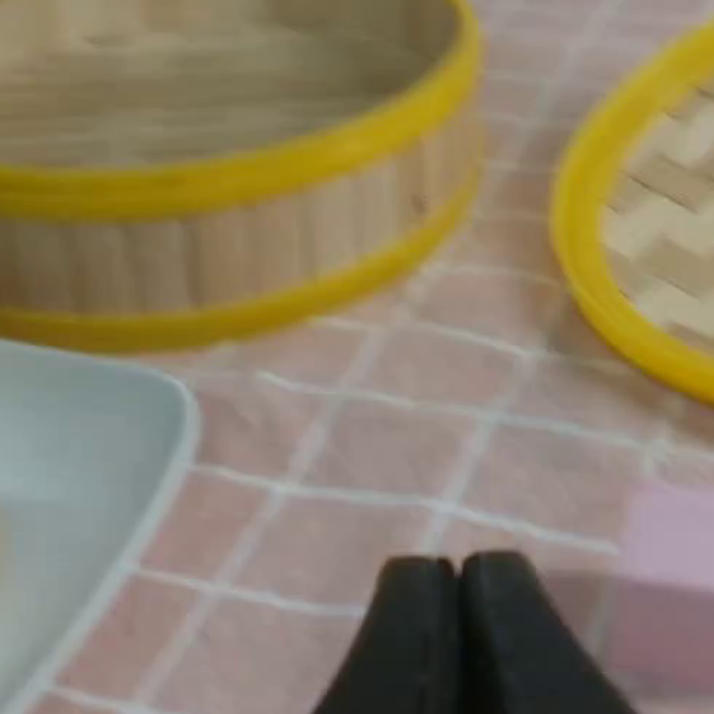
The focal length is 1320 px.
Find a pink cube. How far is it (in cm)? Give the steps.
Location: (700, 544)
Opposite edges: (677, 693), (710, 490)
Span in pixels = sqrt((710 - 677)**2 + (693 - 490)**2) = 206 px
Physical span ~ 4.7 cm
Depth = focal length * physical span / span in pixels = 1320 * 4.7 / 206 = 30.1 cm
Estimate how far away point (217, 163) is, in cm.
39.7
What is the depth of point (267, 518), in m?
0.363
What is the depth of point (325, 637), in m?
0.326
